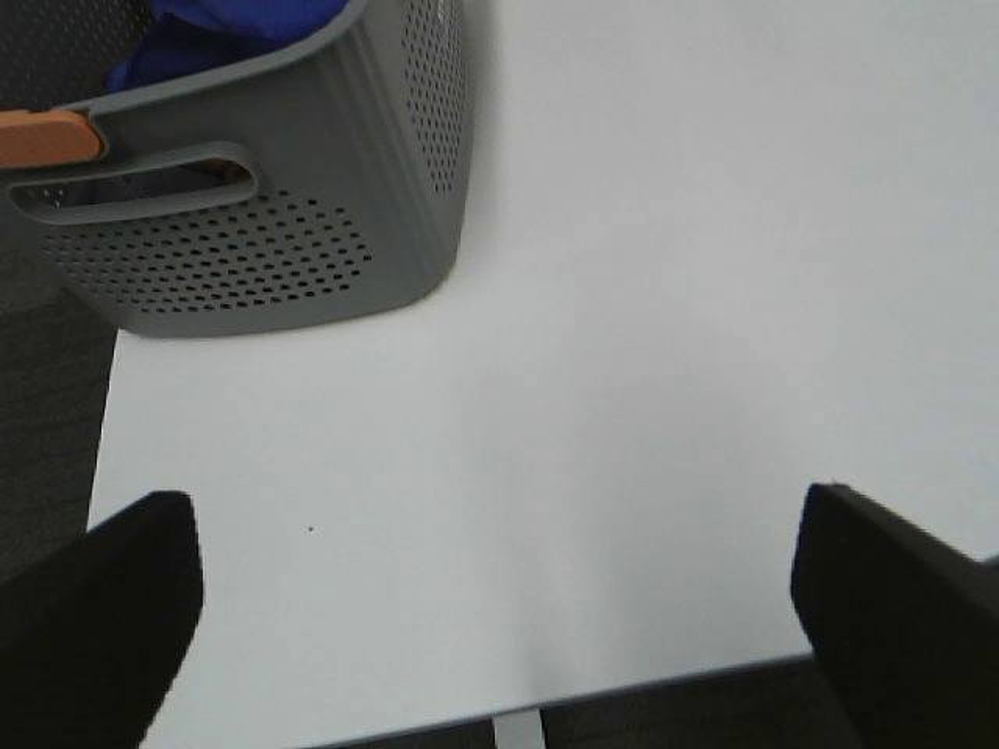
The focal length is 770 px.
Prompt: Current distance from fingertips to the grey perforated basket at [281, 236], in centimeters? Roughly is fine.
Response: 31

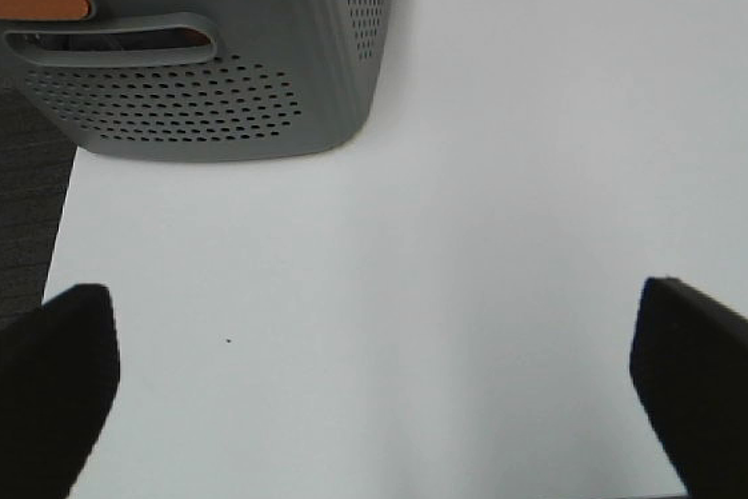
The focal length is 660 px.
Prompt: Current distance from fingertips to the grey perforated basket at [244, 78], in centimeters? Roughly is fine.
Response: 29

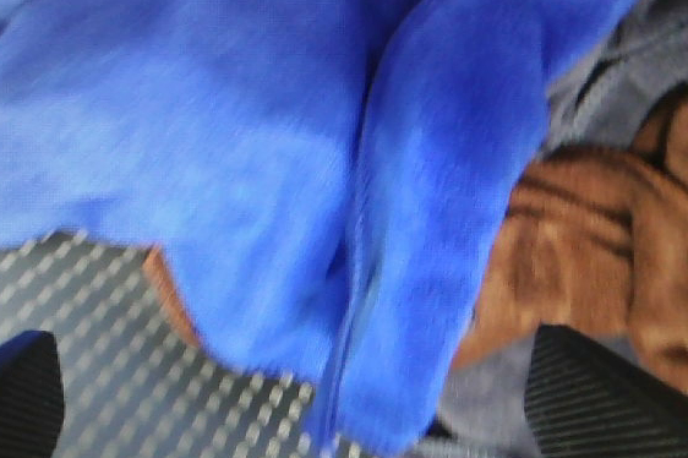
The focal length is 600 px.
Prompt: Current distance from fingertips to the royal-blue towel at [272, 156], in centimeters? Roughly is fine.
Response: 8

